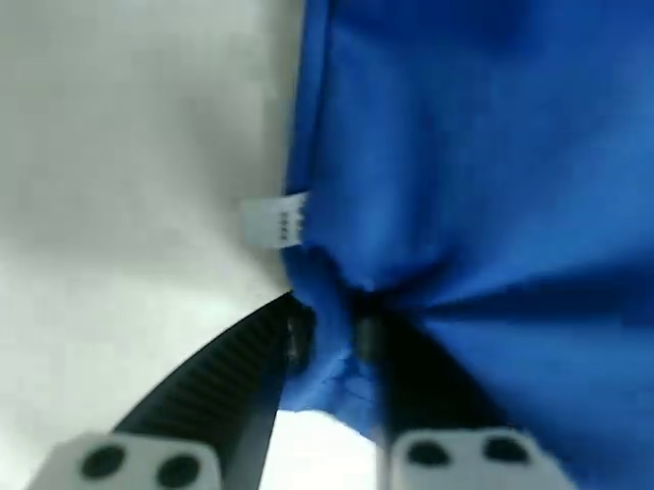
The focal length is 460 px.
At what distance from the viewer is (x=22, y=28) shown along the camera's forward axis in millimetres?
77

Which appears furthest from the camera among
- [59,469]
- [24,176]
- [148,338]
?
[148,338]

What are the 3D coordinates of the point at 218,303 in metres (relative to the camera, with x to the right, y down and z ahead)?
(-0.030, 0.014, 0.113)

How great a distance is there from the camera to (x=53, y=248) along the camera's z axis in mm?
108

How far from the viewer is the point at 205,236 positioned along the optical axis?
0.102 meters

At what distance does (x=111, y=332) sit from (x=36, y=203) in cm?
4.1

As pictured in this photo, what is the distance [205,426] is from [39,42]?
74 mm

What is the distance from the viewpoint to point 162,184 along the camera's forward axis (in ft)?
0.310

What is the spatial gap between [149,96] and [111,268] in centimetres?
4.7

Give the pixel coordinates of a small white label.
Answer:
(274, 219)

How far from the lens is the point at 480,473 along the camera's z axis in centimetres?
7.2

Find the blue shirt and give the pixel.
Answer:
(460,153)

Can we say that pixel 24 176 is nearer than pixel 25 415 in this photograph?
Yes

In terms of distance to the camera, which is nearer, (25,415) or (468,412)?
(468,412)

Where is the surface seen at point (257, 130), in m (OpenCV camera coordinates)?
(-0.015, -0.022, 0.086)

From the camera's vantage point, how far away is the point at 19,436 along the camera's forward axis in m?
0.159

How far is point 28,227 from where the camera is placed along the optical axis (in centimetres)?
10.3

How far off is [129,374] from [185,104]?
8.8 centimetres

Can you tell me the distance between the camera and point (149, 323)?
120 mm
